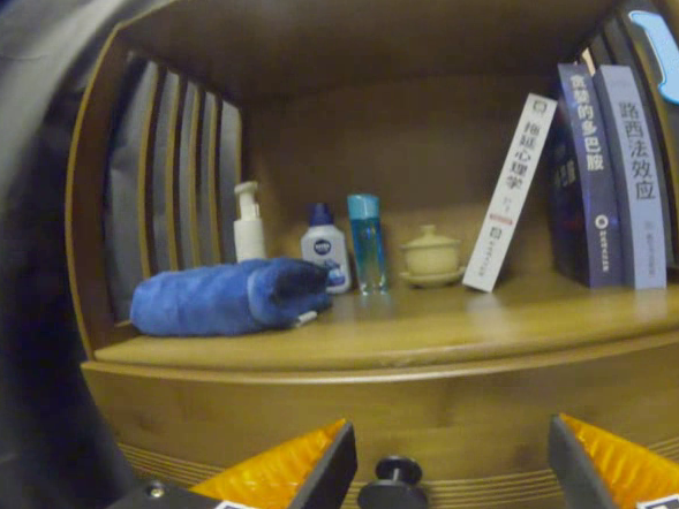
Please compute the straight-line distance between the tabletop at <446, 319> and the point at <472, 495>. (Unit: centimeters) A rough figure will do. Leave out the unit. 15
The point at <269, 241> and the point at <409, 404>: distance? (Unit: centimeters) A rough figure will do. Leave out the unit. 47
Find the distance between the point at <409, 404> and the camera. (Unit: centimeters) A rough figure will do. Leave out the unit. 19
